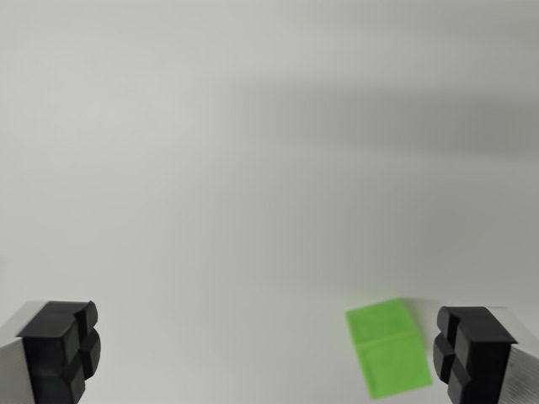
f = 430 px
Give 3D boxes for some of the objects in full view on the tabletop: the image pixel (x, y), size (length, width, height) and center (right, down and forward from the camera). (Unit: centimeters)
- green block: [386, 337]; [5.3, 5.2, 6.0]; [10.1, 12.2, 37.0] cm

